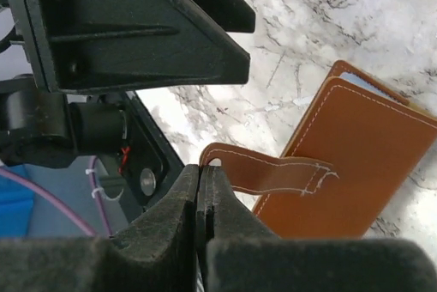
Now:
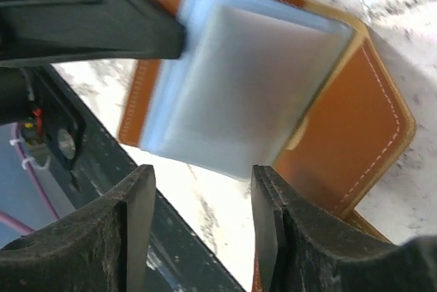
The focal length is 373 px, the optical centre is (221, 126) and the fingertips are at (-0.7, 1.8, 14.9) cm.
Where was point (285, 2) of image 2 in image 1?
[396, 99]
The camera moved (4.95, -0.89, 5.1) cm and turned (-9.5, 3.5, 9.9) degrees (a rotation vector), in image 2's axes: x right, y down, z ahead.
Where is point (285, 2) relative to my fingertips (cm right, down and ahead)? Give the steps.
In image 1: (396, 99)
Lens distortion: small
Corrected for the turn = (396, 99) rotated by (9.5, -3.5, -9.9) degrees = (362, 9)
Shift in x = 362 - 285 = 77 px
Pixels from centre = 362 - 221 = 141 px
Depth = (focal length · move right - pixels from centre · move ahead) / shift = (373 · 4.95 - 141 · 5.1) / 77 = (1846.35 - 719.1) / 77 = 1127.25 / 77 = 14.6 cm
Right of the camera = (x - centre x) · depth / focal length = (285 - 221) · 14.6 / 373 = 2.5 cm
Down from the camera = (y - centre y) · depth / focal length = (2 - 126) · 14.6 / 373 = -4.9 cm
From the fingertips = (right, down, depth) - fingertips = (2.5, -4.9, 14.6) - (-0.7, 1.8, 14.9) = (3.2, -6.7, -0.3) cm
Between the fingers? no
